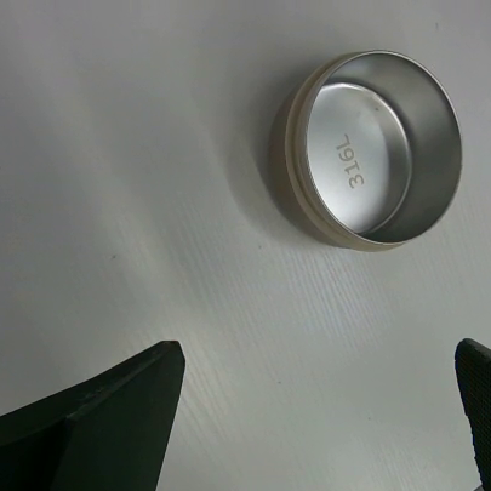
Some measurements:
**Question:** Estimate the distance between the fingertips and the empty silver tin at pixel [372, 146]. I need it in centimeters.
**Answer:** Roughly 21.2 cm.

